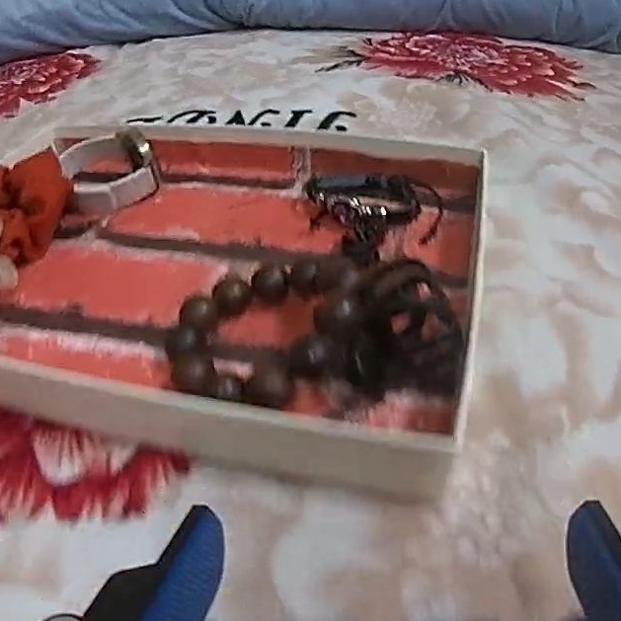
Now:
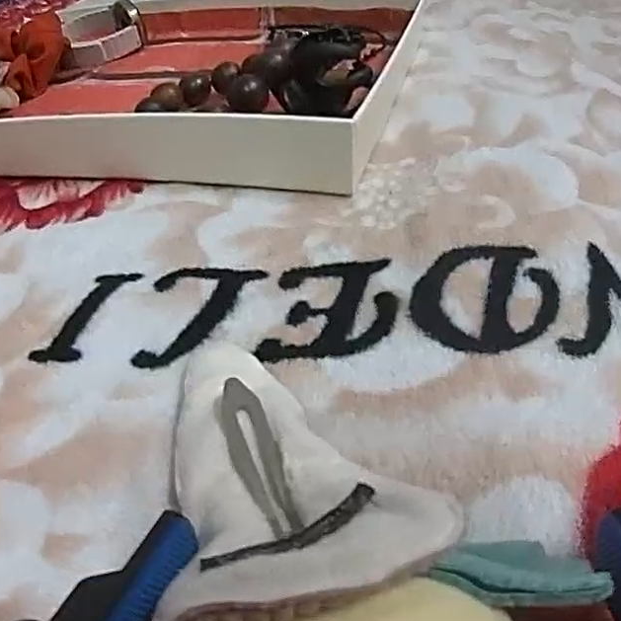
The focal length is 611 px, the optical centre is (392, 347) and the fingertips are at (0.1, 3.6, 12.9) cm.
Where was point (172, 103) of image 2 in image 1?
[209, 329]
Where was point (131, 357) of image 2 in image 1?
out of view
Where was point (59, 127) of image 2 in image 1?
[82, 389]
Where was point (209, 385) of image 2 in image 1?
out of view
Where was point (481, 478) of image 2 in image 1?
out of view
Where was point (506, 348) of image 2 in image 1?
out of view
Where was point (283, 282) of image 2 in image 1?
out of view
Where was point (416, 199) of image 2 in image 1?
[519, 524]
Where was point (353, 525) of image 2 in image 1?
out of view
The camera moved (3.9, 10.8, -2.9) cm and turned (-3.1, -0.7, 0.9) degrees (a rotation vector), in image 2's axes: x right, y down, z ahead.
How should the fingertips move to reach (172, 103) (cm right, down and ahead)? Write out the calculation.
Same point in image 1: (209, 329)
Lens distortion: too large to triangulate
Depth by eye ≈ 29.0 cm
Right of the camera ≈ -11.7 cm
Down from the camera ≈ -13.0 cm
From the fingertips = (right, down, depth) − fingertips = (-11.7, -13.0, 29.0) − (0.1, 3.6, 12.9) = (-11.8, -16.6, 16.1) cm
Would closing now pinch that exact spot? no
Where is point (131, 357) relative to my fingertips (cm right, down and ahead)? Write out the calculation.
Same point in image 1: out of view, so can't triangulate
Depth by eye ≈ 17.6 cm
Right of the camera ≈ -8.0 cm
Down from the camera ≈ 0.3 cm
From the fingertips = (right, down, depth) − fingertips = (-8.0, 0.3, 17.6) − (0.1, 3.6, 12.9) = (-8.1, -3.3, 4.7) cm
Would closing now pinch that exact spot? no
